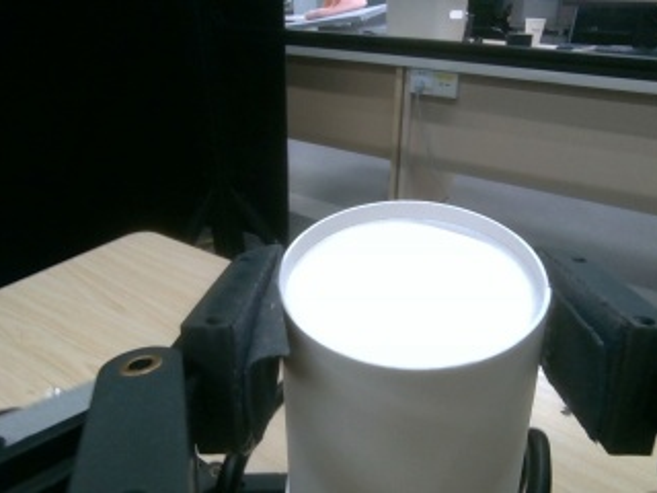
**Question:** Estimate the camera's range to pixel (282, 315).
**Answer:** Looks like 3.2 in.

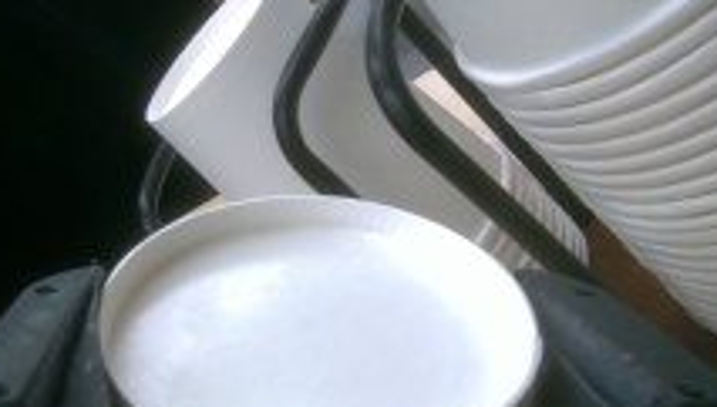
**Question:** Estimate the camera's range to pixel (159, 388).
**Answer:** Looks like 3.0 in.

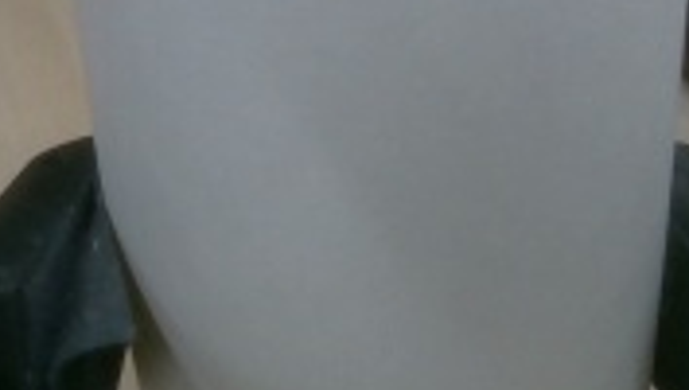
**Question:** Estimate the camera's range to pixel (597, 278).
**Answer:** Looks like 2.8 in.

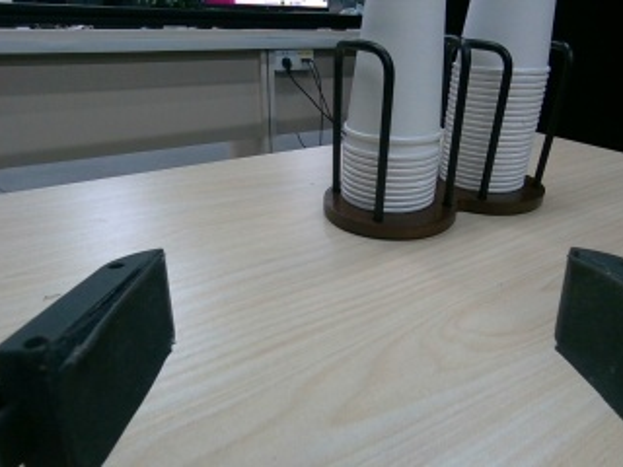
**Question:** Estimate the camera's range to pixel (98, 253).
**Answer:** Looks like 11.2 in.

